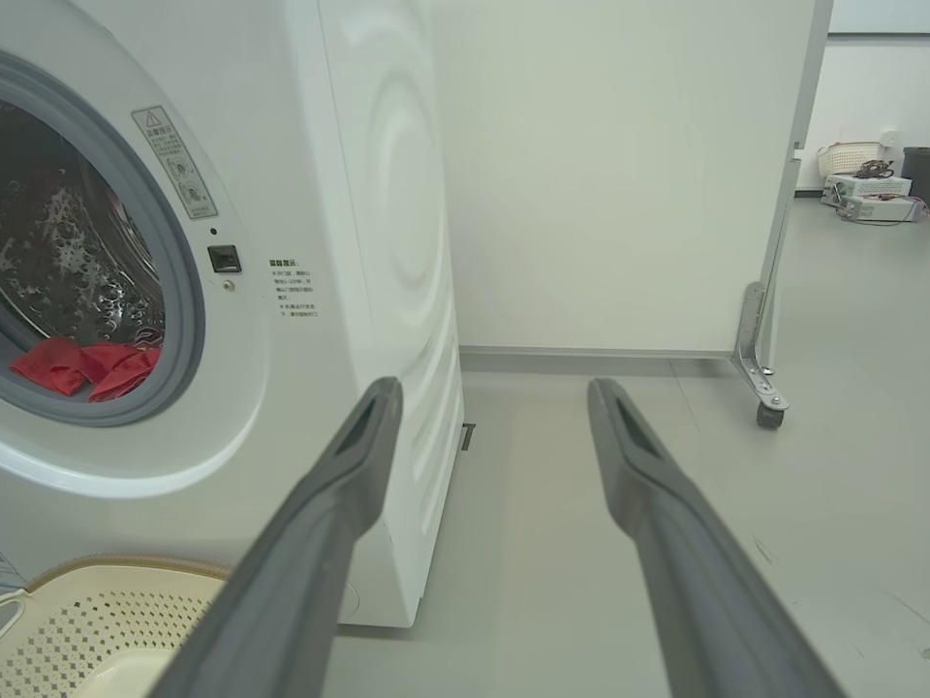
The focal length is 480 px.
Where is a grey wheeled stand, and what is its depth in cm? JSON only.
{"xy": [771, 410], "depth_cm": 86.6}
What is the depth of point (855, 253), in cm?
187.7
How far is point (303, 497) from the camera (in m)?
0.078
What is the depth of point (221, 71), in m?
0.298
